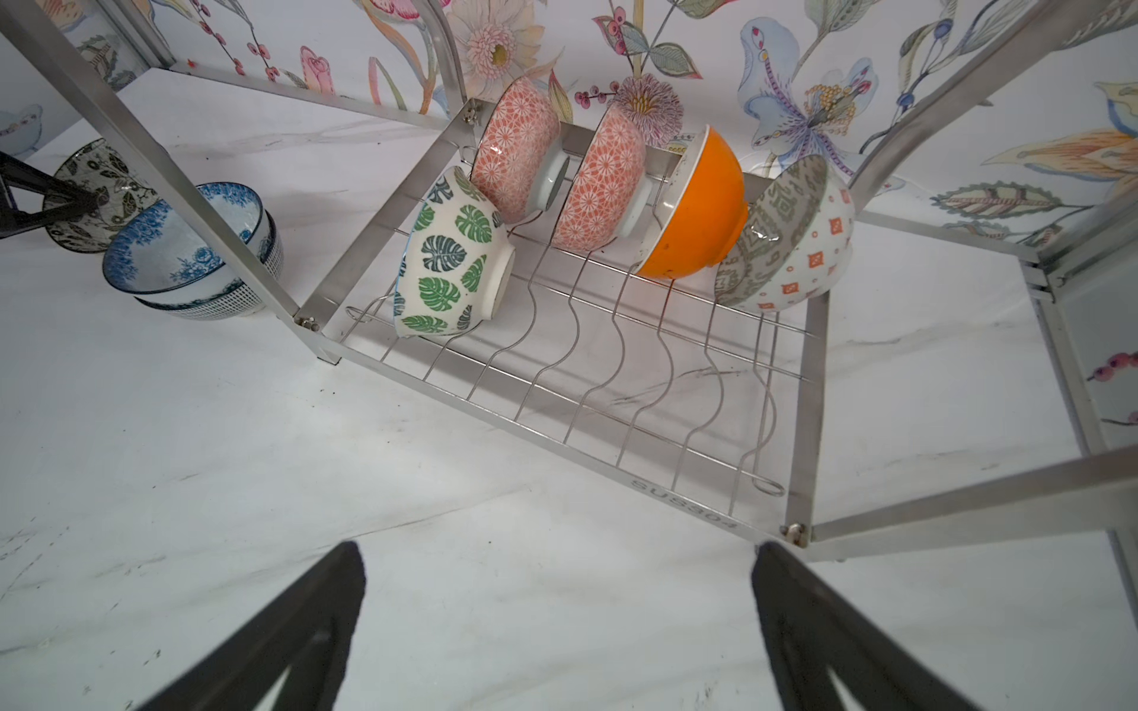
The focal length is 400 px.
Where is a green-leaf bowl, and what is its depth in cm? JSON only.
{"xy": [451, 259], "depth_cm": 24.4}
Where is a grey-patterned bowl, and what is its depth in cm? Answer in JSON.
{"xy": [795, 241], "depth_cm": 25.9}
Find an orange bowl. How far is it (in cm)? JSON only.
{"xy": [700, 208], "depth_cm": 27.0}
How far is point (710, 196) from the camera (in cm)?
27.0
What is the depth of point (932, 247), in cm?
41.4
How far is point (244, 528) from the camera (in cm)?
28.7
